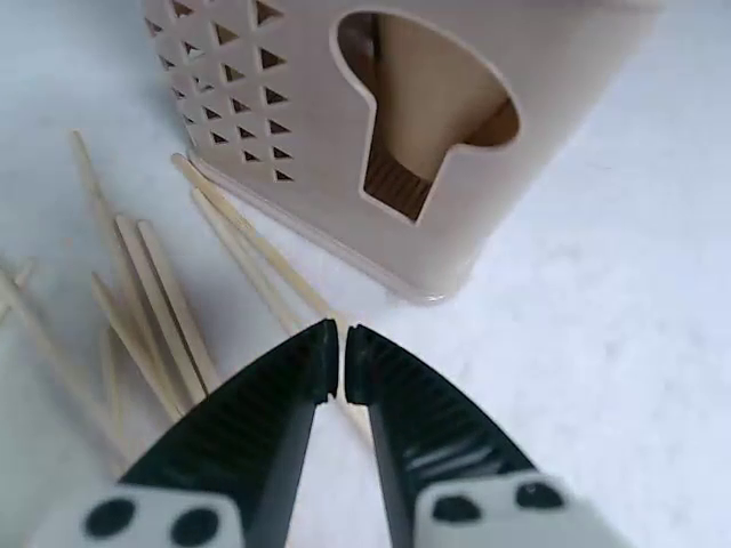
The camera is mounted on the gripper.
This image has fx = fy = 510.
Could you check which is nearer to the camera, the cup at (428, 103) or pixel (329, 246)?

The cup at (428, 103).

Ranking pixel (307, 304) and the basket at (548, 150) by distance from the camera, which comes out farther?

Pixel (307, 304).

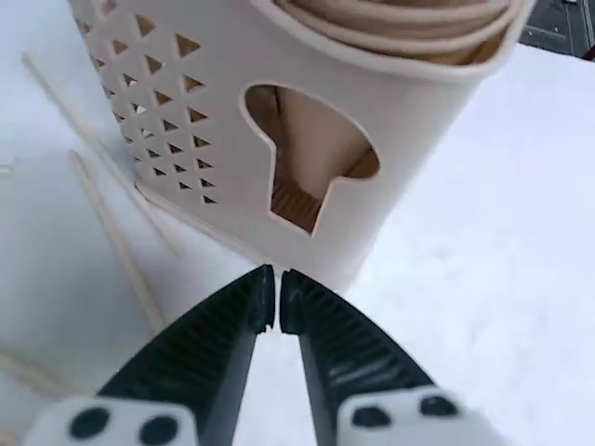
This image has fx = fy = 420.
Could you check which is nearer to the camera, the cream perforated plastic basket at (224, 138) or pixel (403, 239)?

The cream perforated plastic basket at (224, 138).

Ranking pixel (190, 376) and pixel (308, 139) by distance from the camera, which comes out farther?

Pixel (308, 139).

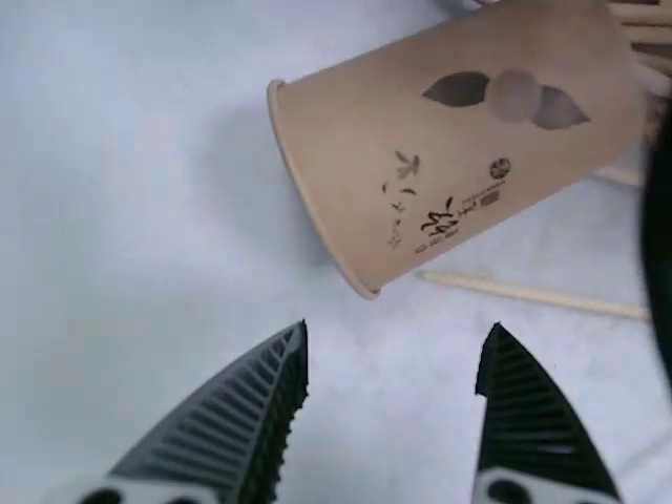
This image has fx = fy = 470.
Could you check which is nearer to the camera, pixel (150, 380) or the tipped paper cup at (452, 158)?

The tipped paper cup at (452, 158).

Ranking pixel (242, 154) and pixel (385, 459) by distance from the camera, which comes out farther?

Pixel (385, 459).

